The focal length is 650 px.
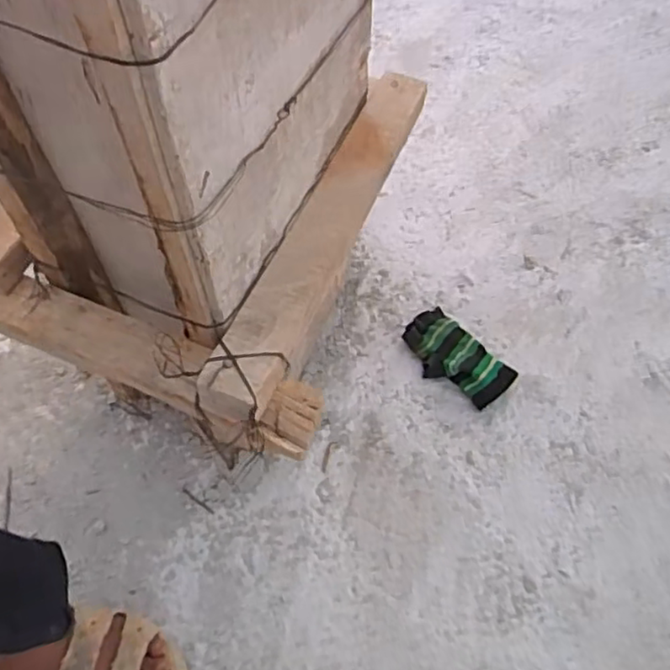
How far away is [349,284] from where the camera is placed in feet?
3.25

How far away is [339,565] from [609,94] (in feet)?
3.25

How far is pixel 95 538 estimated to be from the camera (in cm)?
79.8

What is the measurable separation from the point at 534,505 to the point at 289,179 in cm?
49.9

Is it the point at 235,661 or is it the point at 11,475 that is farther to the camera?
the point at 11,475

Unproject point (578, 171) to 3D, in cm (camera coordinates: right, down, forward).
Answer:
(41.5, -27.9, 111.3)

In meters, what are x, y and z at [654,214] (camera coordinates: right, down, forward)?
(0.514, -0.194, 1.052)

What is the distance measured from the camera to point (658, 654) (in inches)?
28.04

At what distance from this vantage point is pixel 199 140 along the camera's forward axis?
424mm

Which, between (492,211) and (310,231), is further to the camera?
(492,211)

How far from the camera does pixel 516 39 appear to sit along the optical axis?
52.20 inches

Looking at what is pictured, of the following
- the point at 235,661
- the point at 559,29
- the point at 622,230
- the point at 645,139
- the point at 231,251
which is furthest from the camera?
the point at 559,29

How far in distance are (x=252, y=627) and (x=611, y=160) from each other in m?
0.93

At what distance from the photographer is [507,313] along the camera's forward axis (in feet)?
3.12

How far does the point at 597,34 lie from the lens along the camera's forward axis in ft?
4.35

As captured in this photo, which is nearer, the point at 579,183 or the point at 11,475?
the point at 11,475

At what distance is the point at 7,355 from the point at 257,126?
0.66 m

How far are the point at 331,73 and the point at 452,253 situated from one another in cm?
46.4

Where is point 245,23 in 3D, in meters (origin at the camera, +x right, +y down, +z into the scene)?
(-0.058, -0.201, 0.422)

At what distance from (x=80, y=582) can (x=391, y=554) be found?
0.37 meters

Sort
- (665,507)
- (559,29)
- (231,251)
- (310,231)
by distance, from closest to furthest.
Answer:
(231,251) < (310,231) < (665,507) < (559,29)

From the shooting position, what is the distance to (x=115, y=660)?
2.218 feet

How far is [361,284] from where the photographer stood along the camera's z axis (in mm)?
989
